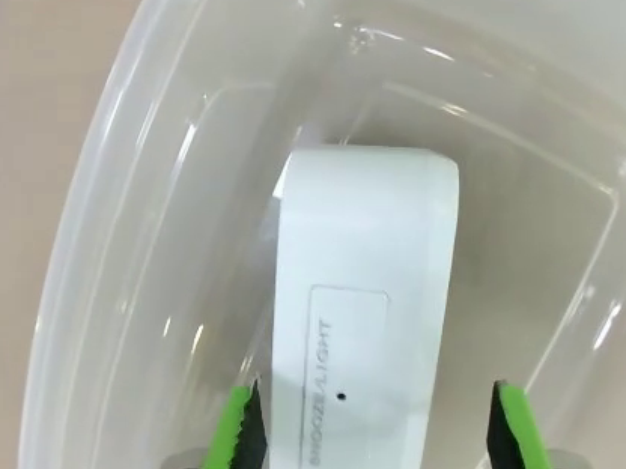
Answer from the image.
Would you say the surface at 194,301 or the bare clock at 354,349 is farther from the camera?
The surface at 194,301

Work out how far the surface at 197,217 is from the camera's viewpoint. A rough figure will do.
224 mm

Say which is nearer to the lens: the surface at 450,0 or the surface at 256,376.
The surface at 450,0

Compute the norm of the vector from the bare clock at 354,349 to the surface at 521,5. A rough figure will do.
112 mm

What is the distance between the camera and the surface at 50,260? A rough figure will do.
236 mm

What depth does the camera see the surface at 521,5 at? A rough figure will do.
145 mm

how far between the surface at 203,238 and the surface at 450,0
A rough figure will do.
134 mm

